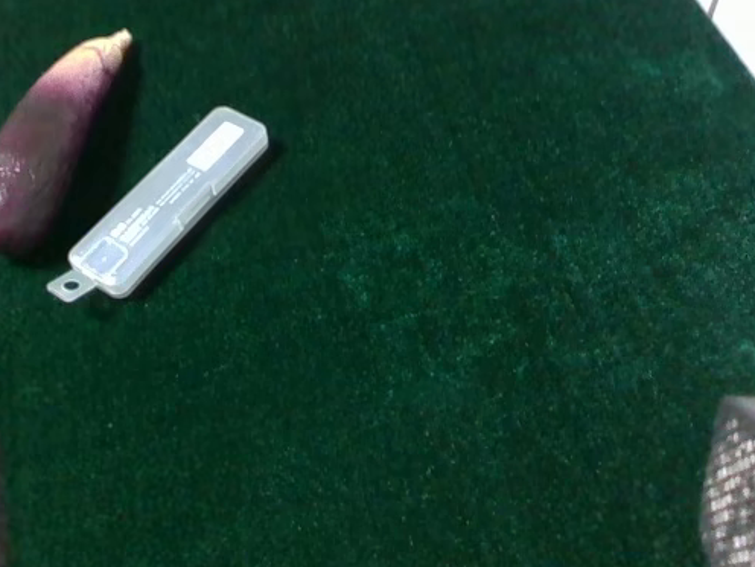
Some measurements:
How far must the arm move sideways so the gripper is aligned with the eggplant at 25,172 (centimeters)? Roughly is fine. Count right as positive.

-15

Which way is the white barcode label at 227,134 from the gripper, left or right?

left

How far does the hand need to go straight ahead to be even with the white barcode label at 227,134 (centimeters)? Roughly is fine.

39

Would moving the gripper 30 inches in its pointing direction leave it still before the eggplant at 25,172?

no

